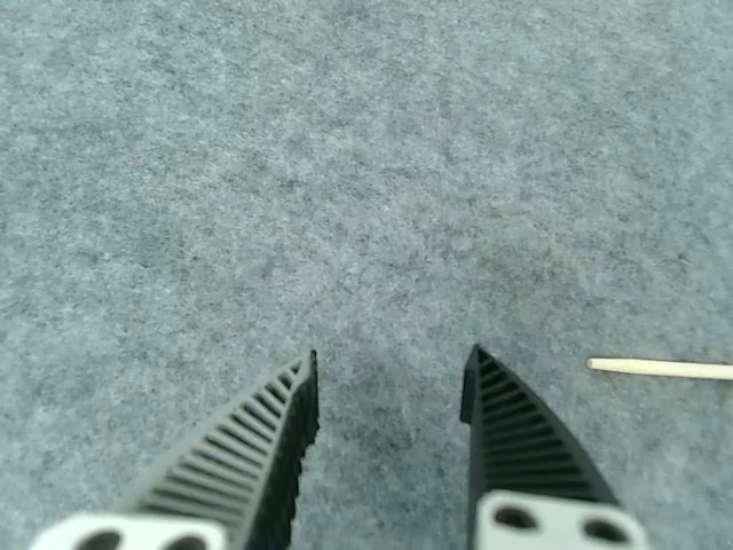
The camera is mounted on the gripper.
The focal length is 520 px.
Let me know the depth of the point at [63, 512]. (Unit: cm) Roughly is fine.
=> 14 cm
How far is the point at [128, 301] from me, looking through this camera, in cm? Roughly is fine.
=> 16 cm
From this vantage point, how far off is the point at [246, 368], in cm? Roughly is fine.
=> 16 cm
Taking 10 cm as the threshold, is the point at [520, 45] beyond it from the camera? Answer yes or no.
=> yes
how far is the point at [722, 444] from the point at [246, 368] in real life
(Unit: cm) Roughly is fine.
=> 16 cm
